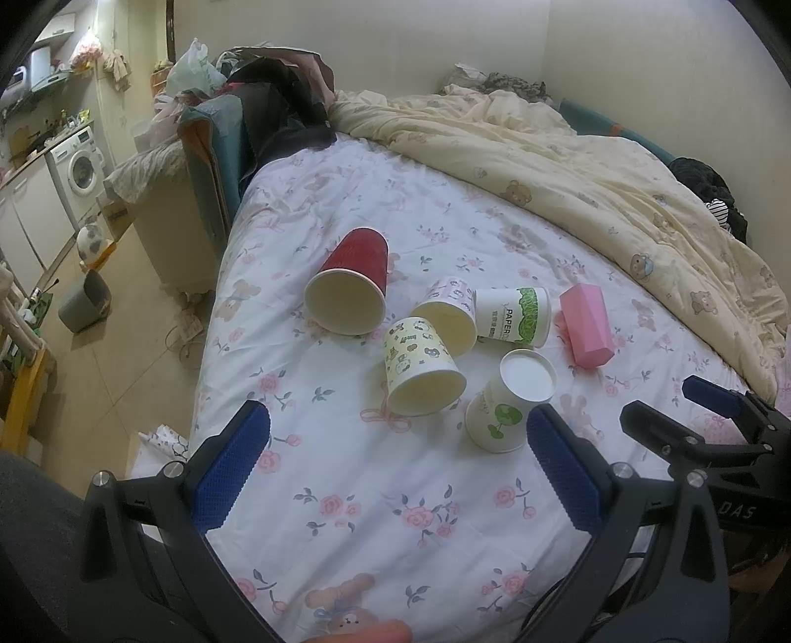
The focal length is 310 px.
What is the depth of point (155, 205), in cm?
57.1
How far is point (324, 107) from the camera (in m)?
0.916
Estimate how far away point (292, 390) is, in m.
0.272
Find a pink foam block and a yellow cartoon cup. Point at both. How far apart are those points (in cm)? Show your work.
Pink foam block: pixel (583, 309), depth ≈ 32.7 cm
Yellow cartoon cup: pixel (424, 378), depth ≈ 23.6 cm
Offset across the image ≈ 21.8 cm
Depth offset = 32.7 - 23.6 = 9.1 cm
Distance = sqrt(offset across the image^2 + depth offset^2) = sqrt(21.8^2 + 9.1^2) = 23.6 cm
